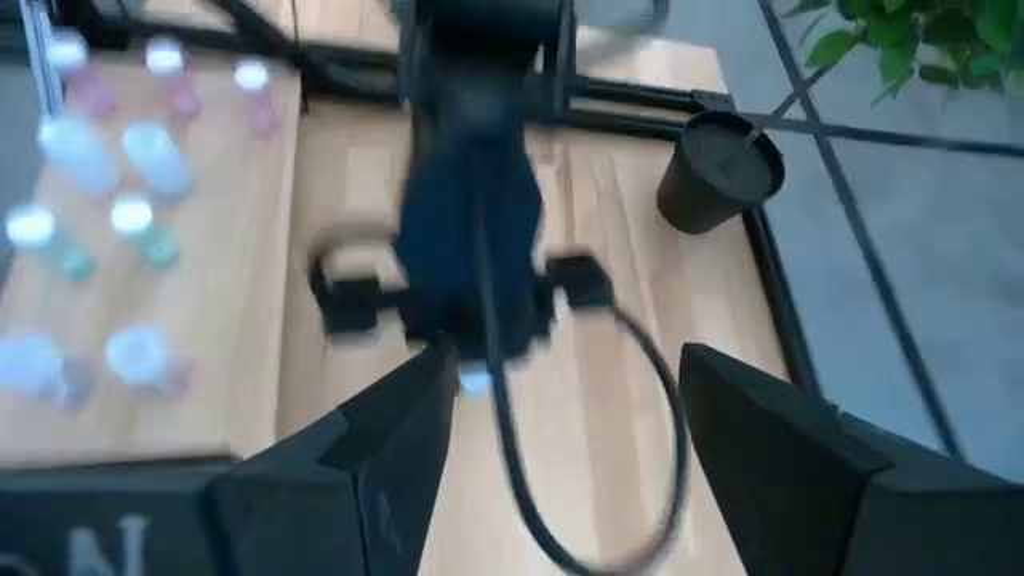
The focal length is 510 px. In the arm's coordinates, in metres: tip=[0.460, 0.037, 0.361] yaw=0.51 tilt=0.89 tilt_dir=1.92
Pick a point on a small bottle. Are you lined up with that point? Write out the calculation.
Small bottle: at (37, 237)
Spot straight below the gripper: (439, 523)
Offset right in the picture ≈ -0.297 m
Offset up in the picture ≈ 0.163 m
Picture right, in the arm's axes = (cos(yaw), sin(yaw)) = (cos(0.51), sin(0.51)) = (0.873, 0.488)
Picture up, in the arm's axes = (-sin(yaw), cos(yaw)) = (-0.488, 0.873)
Move = offset right × picture right + offset up × picture up = -0.297 × (0.873, 0.488) + 0.163 × (-0.488, 0.873) = (-0.339, -0.003) m
Target = tip + move = (0.460, 0.037) + (-0.339, -0.003) = (0.121, 0.034) m
Distance to move = √((-0.339)² + (-0.003)²) = 0.339 m
Lined up (within 0.02 m)? 0.339 ≥ 0.02, so no
